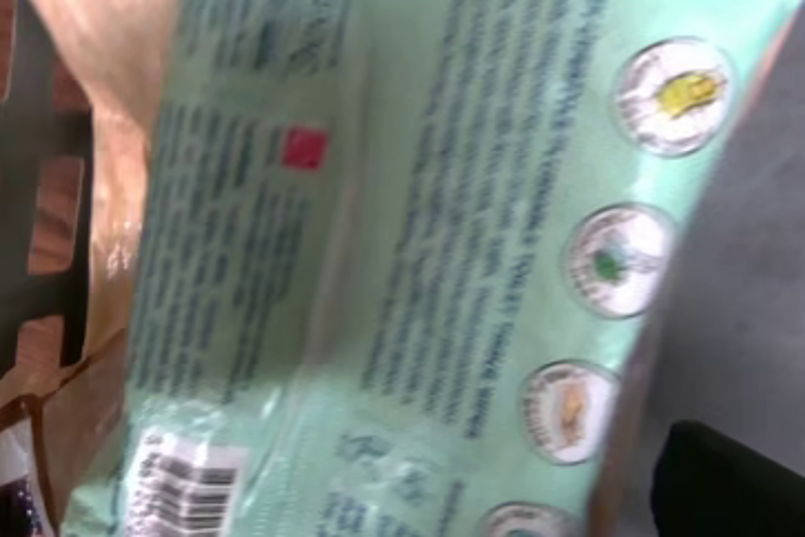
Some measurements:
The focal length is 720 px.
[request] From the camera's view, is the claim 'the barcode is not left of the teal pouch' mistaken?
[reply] Yes
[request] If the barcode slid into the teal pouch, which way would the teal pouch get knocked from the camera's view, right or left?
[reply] Right
